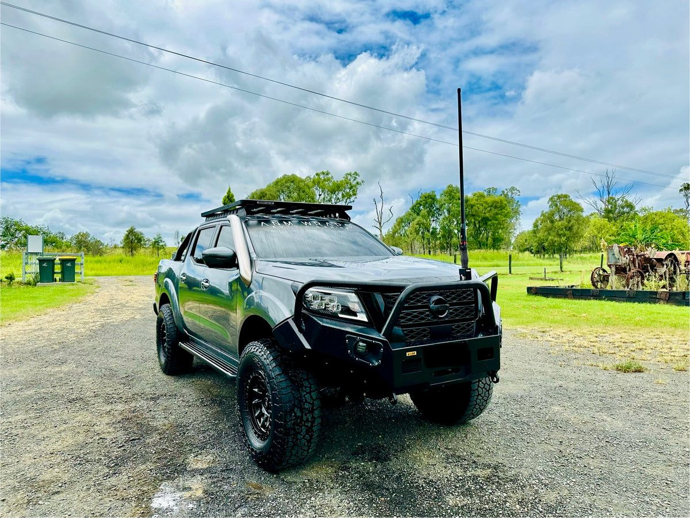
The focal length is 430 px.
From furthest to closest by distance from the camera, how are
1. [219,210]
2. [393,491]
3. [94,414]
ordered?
[219,210]
[94,414]
[393,491]

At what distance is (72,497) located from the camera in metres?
2.60

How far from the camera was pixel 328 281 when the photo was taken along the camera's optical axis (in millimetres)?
2635

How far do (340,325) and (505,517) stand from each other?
1.42 meters

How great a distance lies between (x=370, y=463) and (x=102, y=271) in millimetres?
30212

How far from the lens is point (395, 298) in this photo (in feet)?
8.78

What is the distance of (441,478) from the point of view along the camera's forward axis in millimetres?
2793

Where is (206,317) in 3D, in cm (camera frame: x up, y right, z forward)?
(-58, -137, 423)

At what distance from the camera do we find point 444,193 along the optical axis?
53.1 m

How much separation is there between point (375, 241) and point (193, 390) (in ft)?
8.38

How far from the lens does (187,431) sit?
3543 millimetres

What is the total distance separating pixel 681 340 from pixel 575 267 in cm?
3120

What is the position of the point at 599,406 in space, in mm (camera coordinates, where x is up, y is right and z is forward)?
(-1413, 2432, 4066)

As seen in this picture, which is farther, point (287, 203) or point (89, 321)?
point (89, 321)

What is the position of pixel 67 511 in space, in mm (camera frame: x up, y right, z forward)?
(-1457, -1597, 2449)

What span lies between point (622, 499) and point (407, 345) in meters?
1.58

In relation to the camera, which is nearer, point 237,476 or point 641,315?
point 237,476

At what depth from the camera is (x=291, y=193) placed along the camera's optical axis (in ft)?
163

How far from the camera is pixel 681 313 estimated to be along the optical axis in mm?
9344

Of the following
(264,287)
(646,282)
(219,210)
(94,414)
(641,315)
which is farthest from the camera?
(646,282)

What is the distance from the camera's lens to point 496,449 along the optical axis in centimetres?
320

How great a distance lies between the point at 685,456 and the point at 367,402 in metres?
2.51

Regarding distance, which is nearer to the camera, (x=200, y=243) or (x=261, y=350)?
(x=261, y=350)
